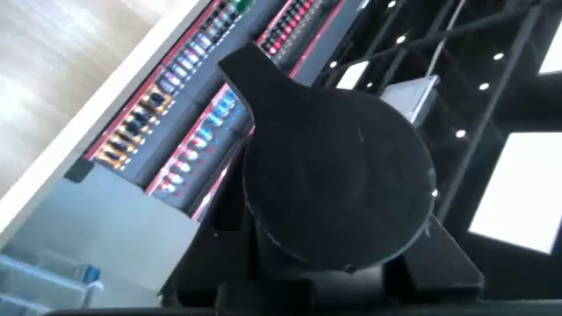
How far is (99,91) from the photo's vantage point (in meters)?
0.566

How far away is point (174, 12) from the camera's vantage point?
24.89 inches

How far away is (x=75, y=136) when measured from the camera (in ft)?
1.787

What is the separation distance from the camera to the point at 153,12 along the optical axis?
0.653m

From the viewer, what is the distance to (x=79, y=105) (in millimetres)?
607
